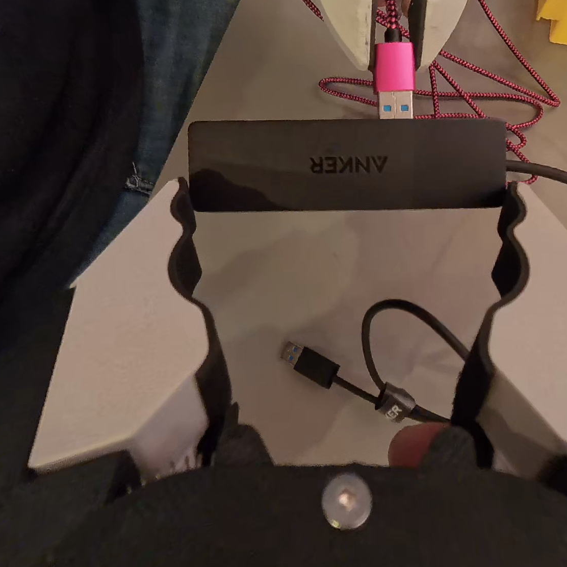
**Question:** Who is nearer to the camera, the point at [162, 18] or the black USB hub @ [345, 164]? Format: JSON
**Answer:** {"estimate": "black USB hub @ [345, 164]"}

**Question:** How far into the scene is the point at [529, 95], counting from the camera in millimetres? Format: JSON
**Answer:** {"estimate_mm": 266}

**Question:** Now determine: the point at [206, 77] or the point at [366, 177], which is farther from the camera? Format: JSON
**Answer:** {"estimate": "point at [206, 77]"}

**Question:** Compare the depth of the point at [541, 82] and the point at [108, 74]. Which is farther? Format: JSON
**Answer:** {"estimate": "point at [108, 74]"}

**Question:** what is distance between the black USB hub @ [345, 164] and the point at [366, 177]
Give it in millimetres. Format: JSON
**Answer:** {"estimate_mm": 8}

